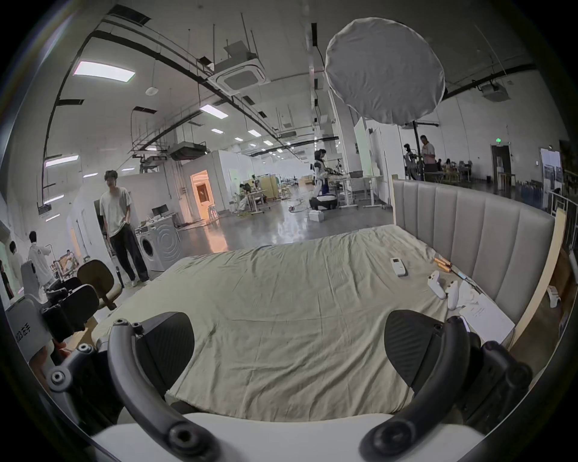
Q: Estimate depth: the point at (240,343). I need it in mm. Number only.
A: 481
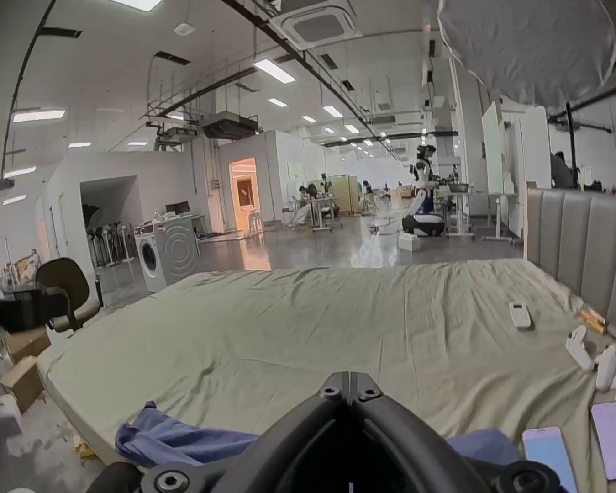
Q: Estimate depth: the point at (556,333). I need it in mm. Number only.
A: 407
